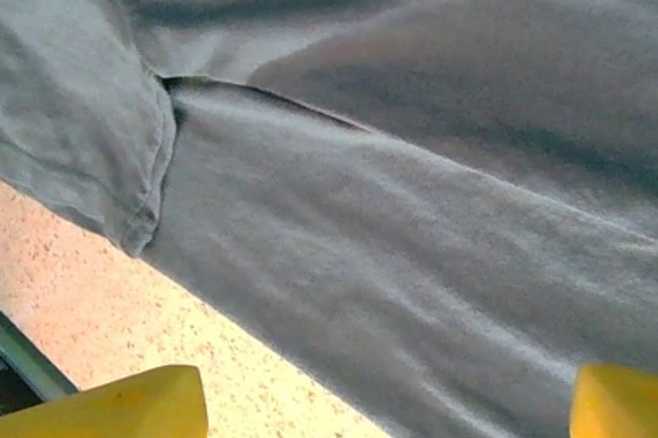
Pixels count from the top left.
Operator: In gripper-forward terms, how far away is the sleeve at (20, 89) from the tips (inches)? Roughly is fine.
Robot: 9 inches
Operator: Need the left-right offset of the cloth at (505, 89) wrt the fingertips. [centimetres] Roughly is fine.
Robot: Right: 3 centimetres
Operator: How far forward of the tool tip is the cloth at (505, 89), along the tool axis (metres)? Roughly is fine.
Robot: 0.10 metres
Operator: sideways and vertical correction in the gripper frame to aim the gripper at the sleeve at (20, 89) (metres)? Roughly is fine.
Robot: Left: 0.19 metres and down: 0.04 metres
